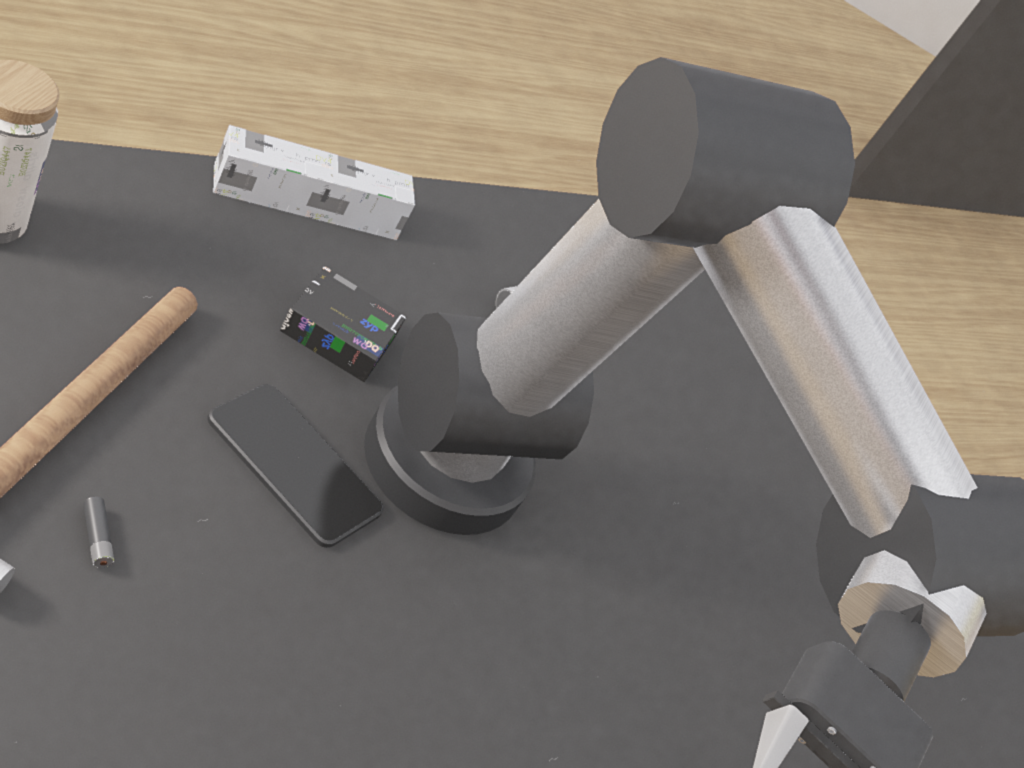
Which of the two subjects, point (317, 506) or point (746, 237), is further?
point (317, 506)

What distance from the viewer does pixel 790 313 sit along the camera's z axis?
862mm

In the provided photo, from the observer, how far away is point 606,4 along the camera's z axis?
3202mm

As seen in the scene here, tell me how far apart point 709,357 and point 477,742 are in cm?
54.6

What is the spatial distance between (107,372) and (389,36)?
1804mm

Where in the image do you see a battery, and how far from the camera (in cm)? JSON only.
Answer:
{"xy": [98, 532], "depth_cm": 98.7}

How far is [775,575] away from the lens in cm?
127.3

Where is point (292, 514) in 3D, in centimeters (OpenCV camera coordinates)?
(-16.5, 9.8, 108.2)

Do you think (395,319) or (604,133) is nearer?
(604,133)

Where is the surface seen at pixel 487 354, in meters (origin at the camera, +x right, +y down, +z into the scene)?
(-0.018, -0.021, 1.046)

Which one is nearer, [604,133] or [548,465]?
[604,133]

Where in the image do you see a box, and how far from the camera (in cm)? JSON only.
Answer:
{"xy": [343, 324], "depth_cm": 119.8}

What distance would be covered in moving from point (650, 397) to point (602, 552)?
210mm

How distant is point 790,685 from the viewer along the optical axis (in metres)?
0.843

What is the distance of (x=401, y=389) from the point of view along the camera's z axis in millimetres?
1129

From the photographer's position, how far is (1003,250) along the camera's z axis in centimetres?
325.9

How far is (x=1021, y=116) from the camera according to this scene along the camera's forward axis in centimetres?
307.4

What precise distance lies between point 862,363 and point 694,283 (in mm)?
648

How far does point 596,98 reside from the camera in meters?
2.925
